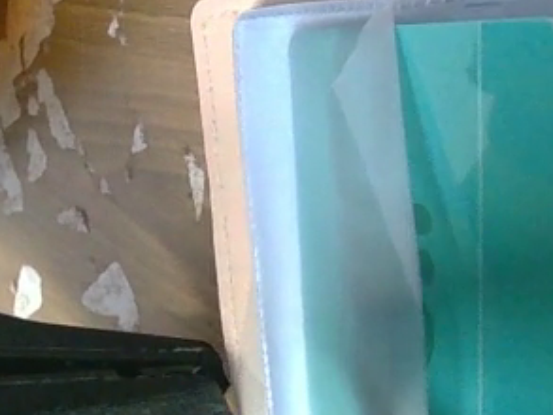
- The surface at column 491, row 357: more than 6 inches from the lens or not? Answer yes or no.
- no
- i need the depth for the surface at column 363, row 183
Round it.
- 4 inches
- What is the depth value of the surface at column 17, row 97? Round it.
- 9 inches
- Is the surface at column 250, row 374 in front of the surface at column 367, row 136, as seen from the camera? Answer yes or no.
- no
